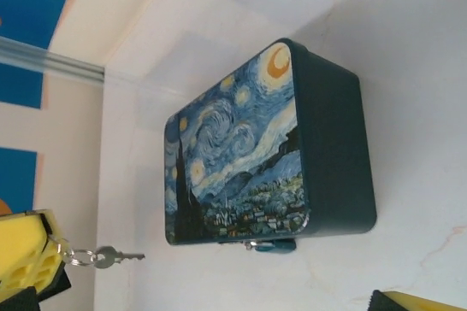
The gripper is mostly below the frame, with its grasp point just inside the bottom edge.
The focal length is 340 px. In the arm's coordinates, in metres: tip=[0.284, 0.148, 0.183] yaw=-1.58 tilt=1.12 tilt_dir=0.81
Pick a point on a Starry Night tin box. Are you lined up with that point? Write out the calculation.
Starry Night tin box: at (268, 144)
Going straight down, the gripper lands at: (460, 280)
Offset right in the image ≈ -0.068 m
Offset up in the image ≈ 0.083 m
Image right, in the arm's axes = (cos(yaw), sin(yaw)) = (cos(-1.58), sin(-1.58)) = (-0.009, -1.000)
Image up, in the arm's axes = (-sin(yaw), cos(yaw)) = (1.000, -0.009)
Move = offset right × image right + offset up × image up = -0.068 × (-0.009, -1.000) + 0.083 × (1.000, -0.009) = (0.084, 0.067) m
Target = tip + move = (0.284, 0.148) + (0.084, 0.067) = (0.368, 0.215) m
Distance to move = √(0.084² + 0.067²) = 0.107 m
Lined up (within 0.02 m)? 0.107 ≥ 0.02, so no
